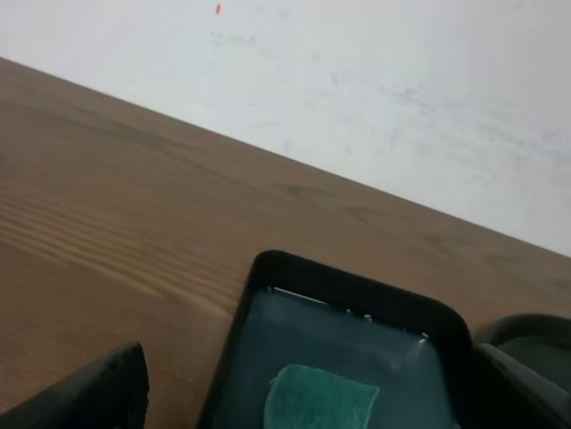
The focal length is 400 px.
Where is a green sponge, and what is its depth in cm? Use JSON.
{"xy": [317, 411], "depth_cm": 24.1}
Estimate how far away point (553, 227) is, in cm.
62.3
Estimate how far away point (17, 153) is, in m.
0.41
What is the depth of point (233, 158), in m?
0.56
